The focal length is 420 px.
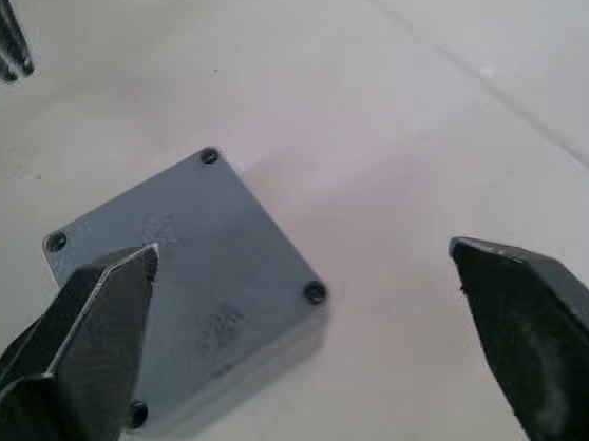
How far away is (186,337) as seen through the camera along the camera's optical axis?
12.0 centimetres

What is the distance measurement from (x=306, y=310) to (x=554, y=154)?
169 mm

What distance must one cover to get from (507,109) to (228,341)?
0.20m

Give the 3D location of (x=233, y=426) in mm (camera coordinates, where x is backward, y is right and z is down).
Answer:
(-157, -23, 80)

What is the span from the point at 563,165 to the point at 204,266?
186 mm

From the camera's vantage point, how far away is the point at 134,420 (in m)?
0.11

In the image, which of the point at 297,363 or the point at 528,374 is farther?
the point at 297,363

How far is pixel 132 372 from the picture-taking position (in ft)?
0.25

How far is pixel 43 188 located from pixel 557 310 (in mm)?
244

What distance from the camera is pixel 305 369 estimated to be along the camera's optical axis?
0.536 ft

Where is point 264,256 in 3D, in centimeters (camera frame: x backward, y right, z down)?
(-13.2, -1.0, 1.2)

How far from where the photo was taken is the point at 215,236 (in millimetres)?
136

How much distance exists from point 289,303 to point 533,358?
2.66 inches

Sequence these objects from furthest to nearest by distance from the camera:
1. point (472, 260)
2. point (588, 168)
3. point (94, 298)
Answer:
point (588, 168)
point (472, 260)
point (94, 298)

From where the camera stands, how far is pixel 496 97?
0.24 meters

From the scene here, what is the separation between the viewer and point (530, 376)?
72mm

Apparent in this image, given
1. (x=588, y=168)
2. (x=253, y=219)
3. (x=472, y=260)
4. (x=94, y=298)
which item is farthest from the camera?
(x=588, y=168)

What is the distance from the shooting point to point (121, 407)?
0.235ft

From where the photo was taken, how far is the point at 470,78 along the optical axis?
9.67 inches

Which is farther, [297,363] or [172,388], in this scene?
[297,363]

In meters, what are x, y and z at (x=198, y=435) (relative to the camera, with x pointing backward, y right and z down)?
(-0.156, -0.037, 0.082)

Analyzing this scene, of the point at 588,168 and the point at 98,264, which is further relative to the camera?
the point at 588,168
